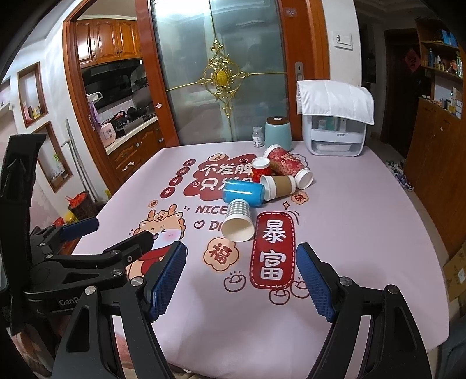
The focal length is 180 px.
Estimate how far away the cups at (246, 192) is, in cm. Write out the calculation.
True size ≈ 11.0 cm
Edge pixels: (222, 190), (264, 195)
Apparent size = √((264 − 222)² + (195 − 190)²) = 42 px
Distance = focal length × true size ÷ apparent size = 180 × 11.0 ÷ 42 = 47.1 cm
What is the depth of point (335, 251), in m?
0.350
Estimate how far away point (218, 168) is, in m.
0.678
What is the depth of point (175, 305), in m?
0.301
